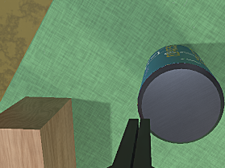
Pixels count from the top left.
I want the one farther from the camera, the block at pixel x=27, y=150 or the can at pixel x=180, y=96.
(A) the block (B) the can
A

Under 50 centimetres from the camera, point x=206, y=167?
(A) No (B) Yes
B

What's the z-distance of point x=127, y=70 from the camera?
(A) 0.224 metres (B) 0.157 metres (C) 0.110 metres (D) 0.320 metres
D

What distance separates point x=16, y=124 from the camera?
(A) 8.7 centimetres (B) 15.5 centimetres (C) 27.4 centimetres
C

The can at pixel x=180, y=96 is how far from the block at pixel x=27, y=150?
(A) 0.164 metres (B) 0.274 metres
A

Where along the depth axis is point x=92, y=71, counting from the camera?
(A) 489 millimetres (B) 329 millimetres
B

